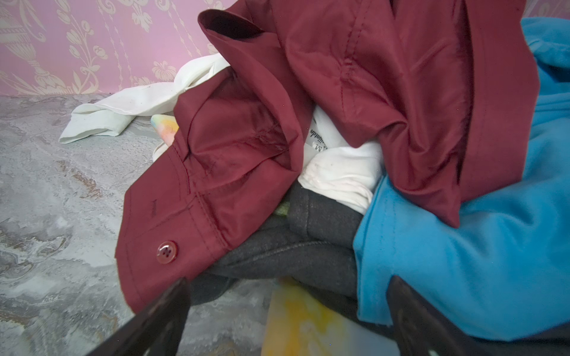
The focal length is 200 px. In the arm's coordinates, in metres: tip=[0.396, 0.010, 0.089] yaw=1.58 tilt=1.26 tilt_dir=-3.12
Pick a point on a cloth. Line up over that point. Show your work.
Cloth: at (489, 271)
Spot straight below the gripper: (288, 313)
Offset right in the picture: about 0.106 m
Offset up in the picture: about 0.006 m
Picture right, in the arm's axes = (cos(yaw), sin(yaw)) = (cos(1.58), sin(1.58)) = (-0.009, 1.000)
Picture up, in the arm's axes = (-sin(yaw), cos(yaw)) = (-1.000, -0.009)
Move = offset right * picture right + offset up * picture up = 0.106 * (-0.009, 1.000) + 0.006 * (-1.000, -0.009) = (-0.007, 0.106) m
Target = tip + move = (0.396, 0.010) + (-0.007, 0.106) = (0.389, 0.116) m
Distance to move = sqrt((-0.007)^2 + 0.106^2) = 0.106 m
Lined up to begin with (within 0.02 m)? 0.106 >= 0.02, so no
